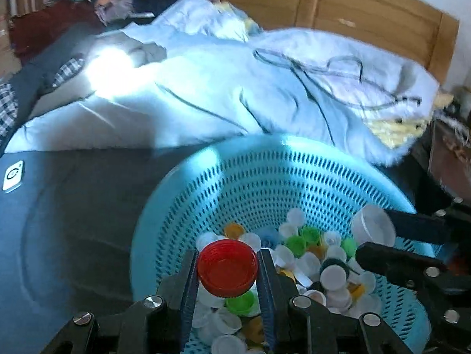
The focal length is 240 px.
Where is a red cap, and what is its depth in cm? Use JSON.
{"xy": [227, 271], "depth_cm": 11.2}
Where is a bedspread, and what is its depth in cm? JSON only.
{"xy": [31, 245], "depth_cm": 30.8}
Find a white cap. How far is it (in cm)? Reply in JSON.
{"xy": [372, 225], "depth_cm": 11.9}
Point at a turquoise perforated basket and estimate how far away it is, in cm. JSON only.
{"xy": [255, 184], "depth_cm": 36.6}
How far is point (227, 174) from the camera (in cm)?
33.6
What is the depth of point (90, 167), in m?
0.451
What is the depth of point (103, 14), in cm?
109.5
